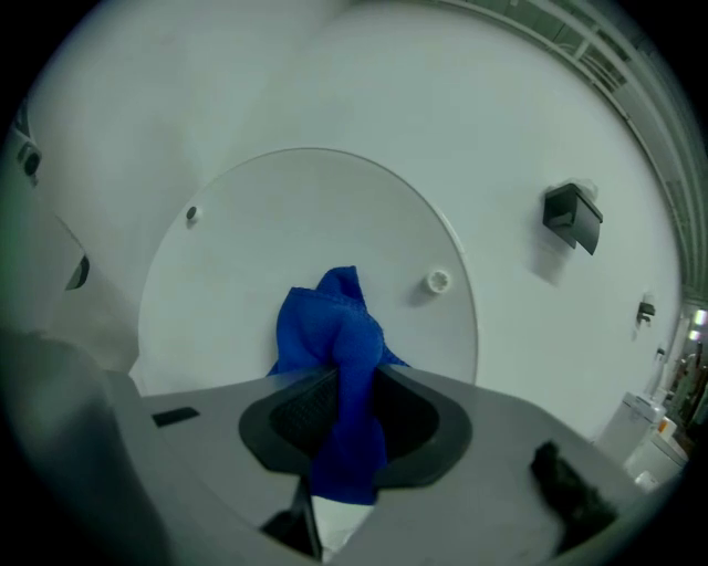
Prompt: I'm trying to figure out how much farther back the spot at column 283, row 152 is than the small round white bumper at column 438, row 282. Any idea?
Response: 3.5 centimetres

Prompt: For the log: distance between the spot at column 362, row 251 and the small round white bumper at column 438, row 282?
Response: 5.7 centimetres

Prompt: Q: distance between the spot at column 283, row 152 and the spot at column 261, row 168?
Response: 2.8 centimetres

